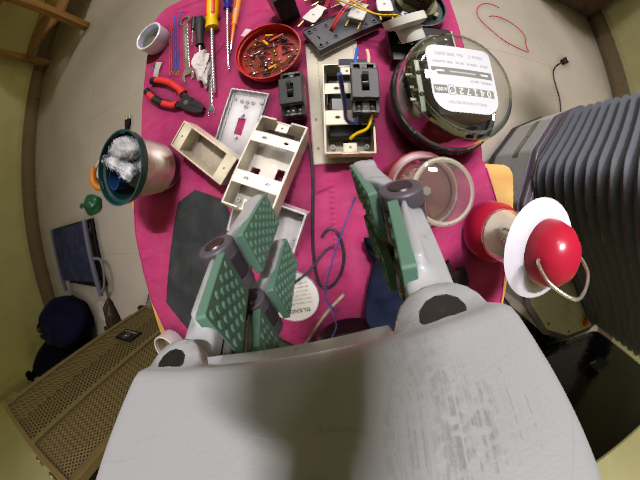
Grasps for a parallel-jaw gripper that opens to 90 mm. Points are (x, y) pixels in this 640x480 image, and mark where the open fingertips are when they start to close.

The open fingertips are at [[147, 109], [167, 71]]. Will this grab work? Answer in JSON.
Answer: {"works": false, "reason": "off_balance"}

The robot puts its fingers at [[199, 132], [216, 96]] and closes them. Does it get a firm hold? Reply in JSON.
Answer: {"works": false, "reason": "slips"}

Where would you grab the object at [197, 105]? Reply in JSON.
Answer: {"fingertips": [[168, 115], [187, 81]]}

